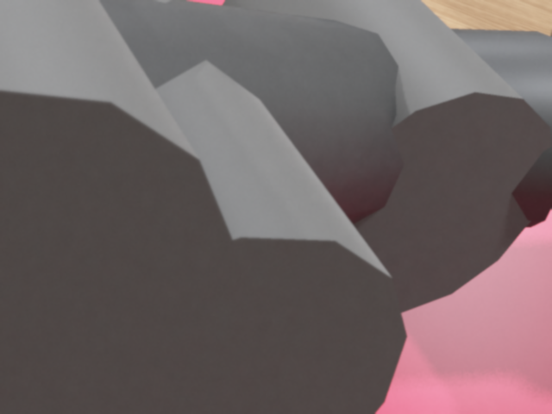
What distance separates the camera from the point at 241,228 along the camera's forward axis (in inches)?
8.69

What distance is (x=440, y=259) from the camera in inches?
16.84

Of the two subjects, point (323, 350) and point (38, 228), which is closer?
point (38, 228)

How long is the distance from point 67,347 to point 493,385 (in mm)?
322

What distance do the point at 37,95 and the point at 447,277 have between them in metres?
0.28

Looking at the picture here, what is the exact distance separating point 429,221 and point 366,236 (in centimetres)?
2.7

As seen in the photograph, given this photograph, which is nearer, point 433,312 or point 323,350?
point 323,350

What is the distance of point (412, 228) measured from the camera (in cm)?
40.9

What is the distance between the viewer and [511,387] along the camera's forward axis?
502 millimetres

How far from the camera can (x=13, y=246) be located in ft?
0.64

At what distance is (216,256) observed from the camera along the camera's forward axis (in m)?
0.22

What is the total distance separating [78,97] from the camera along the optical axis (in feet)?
0.59

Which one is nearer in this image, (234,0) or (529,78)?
(529,78)

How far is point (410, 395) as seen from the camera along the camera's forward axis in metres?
0.50

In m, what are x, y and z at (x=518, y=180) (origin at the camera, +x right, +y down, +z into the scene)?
(0.091, -0.010, 0.418)

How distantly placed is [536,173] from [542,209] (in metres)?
0.02

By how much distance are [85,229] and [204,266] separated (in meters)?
0.03

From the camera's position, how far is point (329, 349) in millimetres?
254

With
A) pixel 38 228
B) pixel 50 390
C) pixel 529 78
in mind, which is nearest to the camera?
pixel 38 228

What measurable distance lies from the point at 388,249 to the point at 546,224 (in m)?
0.20

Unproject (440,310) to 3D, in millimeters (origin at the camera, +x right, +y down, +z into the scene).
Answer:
(79, 50, 537)

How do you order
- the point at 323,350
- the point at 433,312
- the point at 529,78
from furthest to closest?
the point at 433,312 → the point at 529,78 → the point at 323,350

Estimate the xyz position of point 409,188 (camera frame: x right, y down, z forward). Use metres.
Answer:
(0.047, -0.007, 0.394)
